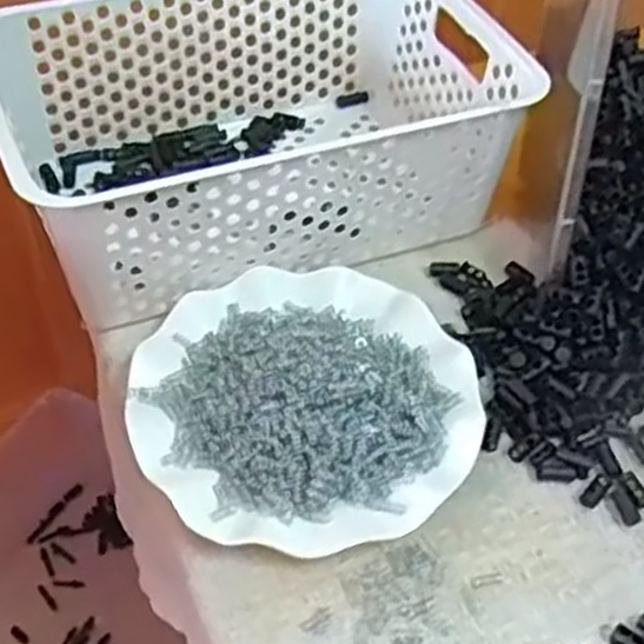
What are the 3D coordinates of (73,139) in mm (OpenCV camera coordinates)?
(-174, -128, 623)

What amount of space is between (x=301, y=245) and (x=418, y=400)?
0.412ft

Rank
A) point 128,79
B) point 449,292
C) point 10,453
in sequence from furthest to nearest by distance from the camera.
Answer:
point 10,453, point 128,79, point 449,292

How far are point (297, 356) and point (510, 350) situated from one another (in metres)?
0.14

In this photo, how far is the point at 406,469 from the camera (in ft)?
1.48

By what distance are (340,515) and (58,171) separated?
0.33m

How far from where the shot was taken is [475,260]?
1.899 feet

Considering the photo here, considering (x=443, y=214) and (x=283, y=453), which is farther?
(x=443, y=214)

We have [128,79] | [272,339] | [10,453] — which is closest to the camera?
[272,339]

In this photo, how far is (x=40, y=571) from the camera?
93.7 centimetres

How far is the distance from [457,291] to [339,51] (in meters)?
0.22

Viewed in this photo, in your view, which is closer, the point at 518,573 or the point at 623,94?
the point at 518,573

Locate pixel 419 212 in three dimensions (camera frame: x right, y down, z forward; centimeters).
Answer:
(6.0, -6.8, 56.2)

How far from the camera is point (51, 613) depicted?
2.983ft

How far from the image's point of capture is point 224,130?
2.144 feet

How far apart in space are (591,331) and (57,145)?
37.5 cm

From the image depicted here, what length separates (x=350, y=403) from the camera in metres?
0.45

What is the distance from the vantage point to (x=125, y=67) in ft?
1.99

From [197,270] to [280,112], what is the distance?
204 mm

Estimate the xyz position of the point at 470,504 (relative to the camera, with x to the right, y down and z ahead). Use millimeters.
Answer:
(76, 93, 462)

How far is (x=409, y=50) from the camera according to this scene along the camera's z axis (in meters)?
0.65

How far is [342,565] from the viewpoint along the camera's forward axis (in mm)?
433

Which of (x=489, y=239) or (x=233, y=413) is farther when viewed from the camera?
(x=489, y=239)
